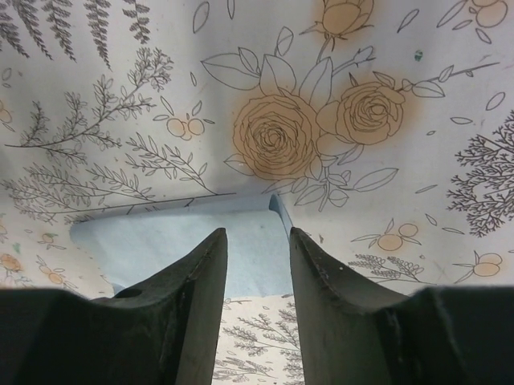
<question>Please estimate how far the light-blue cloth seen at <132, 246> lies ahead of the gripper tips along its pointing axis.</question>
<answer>~2.4 centimeters</answer>
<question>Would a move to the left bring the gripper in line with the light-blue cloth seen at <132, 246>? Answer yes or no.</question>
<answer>Yes</answer>
